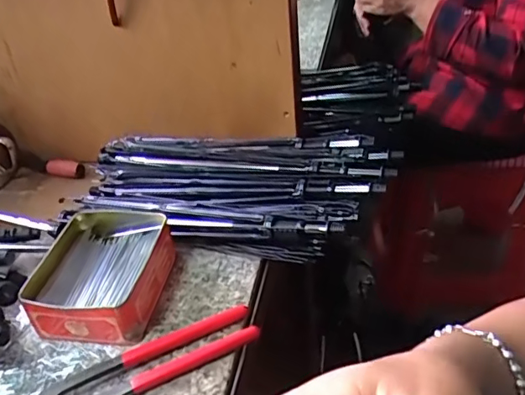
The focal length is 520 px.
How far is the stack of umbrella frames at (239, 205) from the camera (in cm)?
55.0
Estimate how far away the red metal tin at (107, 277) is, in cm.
46.4
